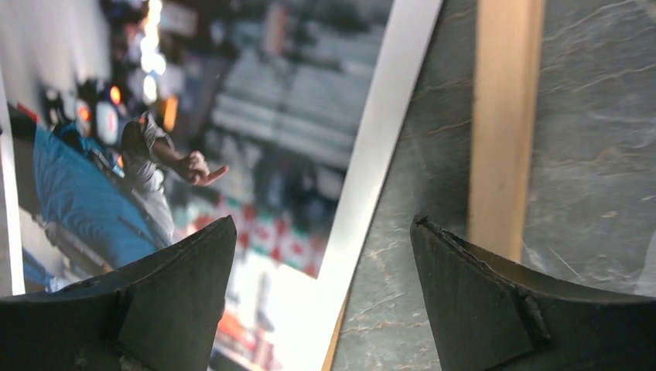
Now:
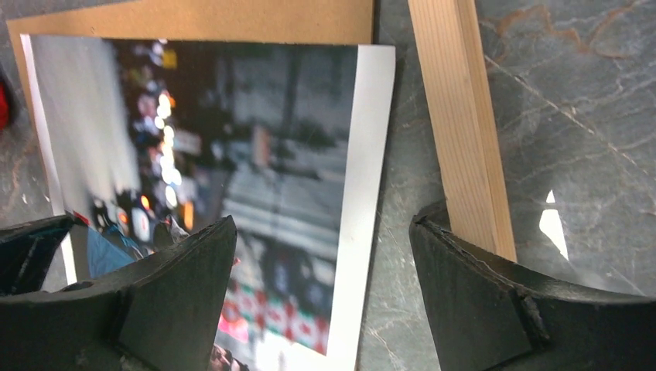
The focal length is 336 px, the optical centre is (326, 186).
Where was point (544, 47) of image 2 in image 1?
out of view
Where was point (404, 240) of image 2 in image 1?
[431, 152]
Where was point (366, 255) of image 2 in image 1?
[382, 167]
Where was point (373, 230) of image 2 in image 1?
[395, 139]
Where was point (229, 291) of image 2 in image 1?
[210, 204]
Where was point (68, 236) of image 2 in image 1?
[7, 133]
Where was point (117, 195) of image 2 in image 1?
[78, 84]
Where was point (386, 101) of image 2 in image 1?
out of view
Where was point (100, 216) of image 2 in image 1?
[53, 111]
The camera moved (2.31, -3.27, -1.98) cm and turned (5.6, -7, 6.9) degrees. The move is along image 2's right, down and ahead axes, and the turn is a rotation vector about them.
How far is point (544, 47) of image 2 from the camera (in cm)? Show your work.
Match in image 1: out of view, so can't triangulate
Depth: about 11.6 cm
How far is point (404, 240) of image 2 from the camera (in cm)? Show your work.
Match in image 1: (431, 152)
Lens distortion: small
Corrected for the turn = (431, 152) rotated by (-5.6, 7, -6.9) degrees = (474, 169)
Shift in y = 169 - 240 = -71 px
Pixels from centre = 169 - 186 = -17 px
Depth = (focal length * move down - pixels from centre * move ahead) / shift = (336 * (-3.27) - (-17) * (-1.98)) / (-71) = (-1098.72 - 33.66) / (-71) = -1132.38 / (-71) = 15.9 cm
